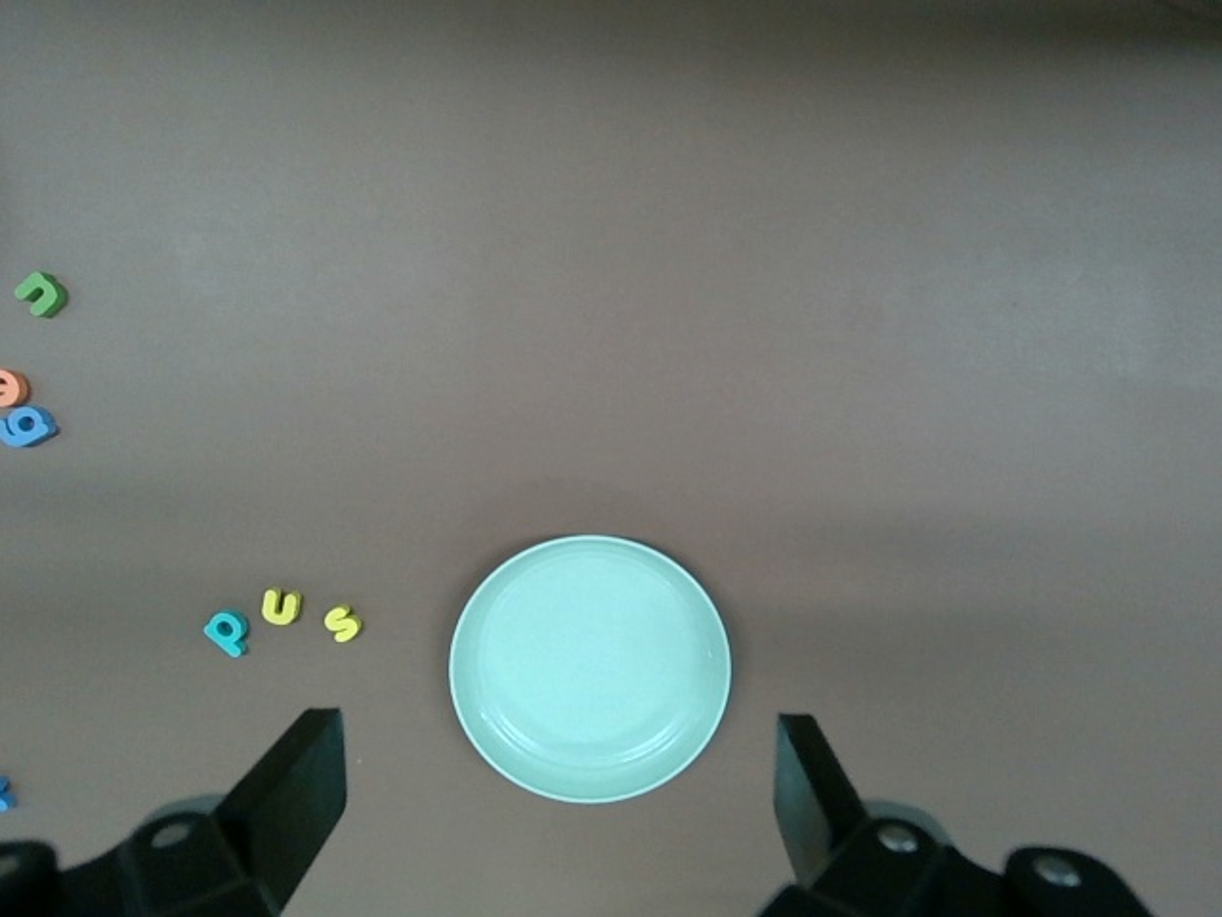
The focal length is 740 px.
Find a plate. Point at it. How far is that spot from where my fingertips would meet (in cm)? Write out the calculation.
Where the fingertips would meet: pixel (567, 730), depth ≈ 16.4 cm
Plate: pixel (592, 648), depth ≈ 53.8 cm
Ahead = object depth - fingertip depth = 53.8 - 16.4 = 37.4 cm
Right of the fingertips ≈ -0.6 cm
Down from the fingertips ≈ 7.6 cm
Straight-line distance = √(ahead² + right² + down²) = √(37.4² + (-0.6)² + 7.6²) = 38.2 cm
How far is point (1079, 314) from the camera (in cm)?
51.7
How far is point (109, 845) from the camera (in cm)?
55.8
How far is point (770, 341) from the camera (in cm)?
51.6
